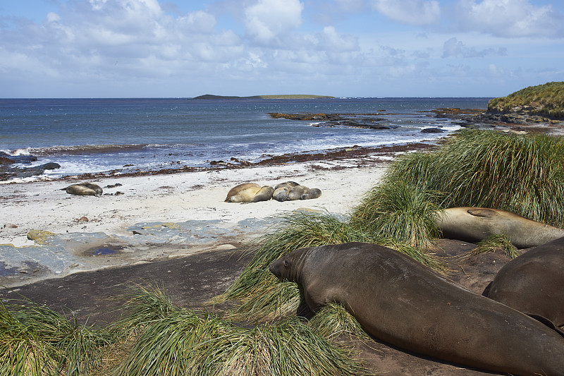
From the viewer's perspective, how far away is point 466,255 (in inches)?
255

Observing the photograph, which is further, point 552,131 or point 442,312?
point 552,131

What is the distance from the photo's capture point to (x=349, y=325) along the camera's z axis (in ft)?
14.6

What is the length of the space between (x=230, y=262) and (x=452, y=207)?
3.82 metres

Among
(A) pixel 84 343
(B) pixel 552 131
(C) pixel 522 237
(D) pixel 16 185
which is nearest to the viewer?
(A) pixel 84 343

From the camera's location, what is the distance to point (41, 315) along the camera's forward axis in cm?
447

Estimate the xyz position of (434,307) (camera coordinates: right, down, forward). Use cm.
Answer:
(127, 99, 391)

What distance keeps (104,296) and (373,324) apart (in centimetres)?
389

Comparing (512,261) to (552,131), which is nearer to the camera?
(512,261)

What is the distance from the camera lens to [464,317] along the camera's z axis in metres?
3.71

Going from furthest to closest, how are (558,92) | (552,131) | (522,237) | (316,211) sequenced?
(558,92) > (552,131) > (316,211) > (522,237)

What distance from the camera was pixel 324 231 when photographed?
6.22m

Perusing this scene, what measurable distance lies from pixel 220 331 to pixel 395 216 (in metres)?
3.88

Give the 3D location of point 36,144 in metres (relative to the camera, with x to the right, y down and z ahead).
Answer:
(-17.48, -3.11, 33.53)

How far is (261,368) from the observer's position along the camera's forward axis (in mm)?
3602

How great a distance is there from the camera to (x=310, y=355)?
147 inches

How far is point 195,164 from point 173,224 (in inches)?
505

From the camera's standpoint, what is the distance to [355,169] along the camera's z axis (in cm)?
1995

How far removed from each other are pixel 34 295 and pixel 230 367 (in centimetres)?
450

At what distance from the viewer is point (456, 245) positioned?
22.9ft

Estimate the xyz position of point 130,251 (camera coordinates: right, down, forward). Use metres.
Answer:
(-2.96, 1.24, 9.20)

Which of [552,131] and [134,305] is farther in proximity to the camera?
[552,131]

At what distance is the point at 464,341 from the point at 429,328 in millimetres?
301
